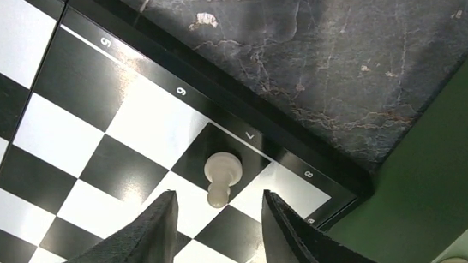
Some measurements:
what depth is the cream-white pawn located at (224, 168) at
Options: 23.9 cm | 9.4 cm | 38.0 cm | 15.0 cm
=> 15.0 cm
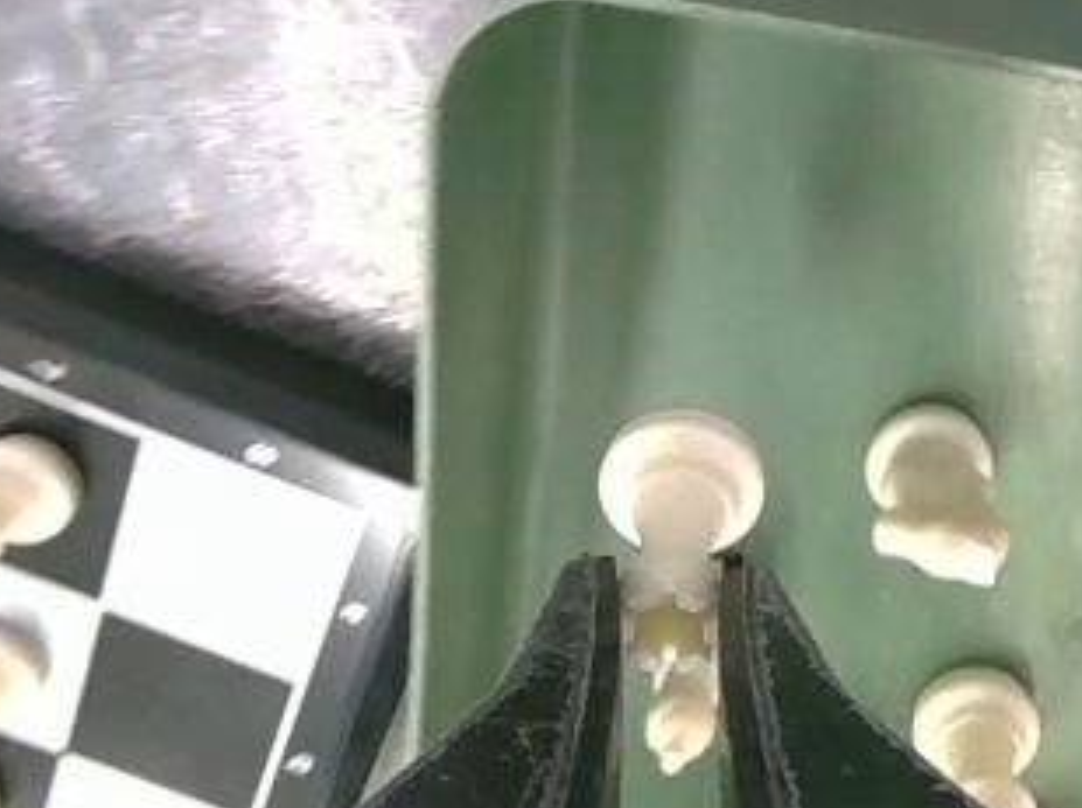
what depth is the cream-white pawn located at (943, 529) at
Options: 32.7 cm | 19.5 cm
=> 19.5 cm
